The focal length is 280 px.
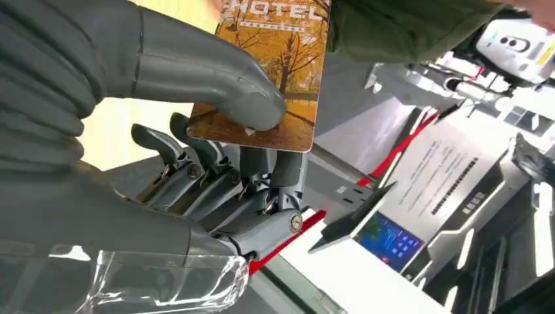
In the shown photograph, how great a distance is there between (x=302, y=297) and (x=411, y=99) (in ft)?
8.704

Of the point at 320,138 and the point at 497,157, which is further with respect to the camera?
the point at 497,157

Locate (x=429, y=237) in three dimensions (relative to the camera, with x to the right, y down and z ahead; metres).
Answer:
(3.955, 2.047, 7.334)

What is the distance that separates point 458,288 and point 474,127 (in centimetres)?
341.9

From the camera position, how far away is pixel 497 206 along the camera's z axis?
6303mm

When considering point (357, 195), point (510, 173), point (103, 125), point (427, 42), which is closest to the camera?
point (103, 125)

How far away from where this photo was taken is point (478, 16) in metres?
0.548

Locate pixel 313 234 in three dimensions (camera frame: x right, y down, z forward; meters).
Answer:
(0.462, 0.988, 3.719)

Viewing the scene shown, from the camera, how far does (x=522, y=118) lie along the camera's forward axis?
568.6 cm

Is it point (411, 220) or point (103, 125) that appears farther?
point (411, 220)

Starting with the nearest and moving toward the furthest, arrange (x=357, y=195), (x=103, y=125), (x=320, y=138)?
(x=103, y=125) → (x=357, y=195) → (x=320, y=138)

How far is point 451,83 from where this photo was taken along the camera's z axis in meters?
1.736

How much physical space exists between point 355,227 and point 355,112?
108.90 inches

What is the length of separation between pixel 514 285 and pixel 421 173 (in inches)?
125.10

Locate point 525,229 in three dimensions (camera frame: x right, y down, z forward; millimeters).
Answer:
(4589, 1308, 5190)

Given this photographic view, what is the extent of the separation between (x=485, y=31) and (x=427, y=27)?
4.338ft

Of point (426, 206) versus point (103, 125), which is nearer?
point (103, 125)

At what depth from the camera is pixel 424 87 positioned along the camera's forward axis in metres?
3.071

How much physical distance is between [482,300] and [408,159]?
3436 millimetres

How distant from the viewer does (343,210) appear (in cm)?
129.8

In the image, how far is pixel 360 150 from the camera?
4945mm

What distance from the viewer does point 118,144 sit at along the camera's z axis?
45.1 cm

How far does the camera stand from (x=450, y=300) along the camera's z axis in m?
5.231
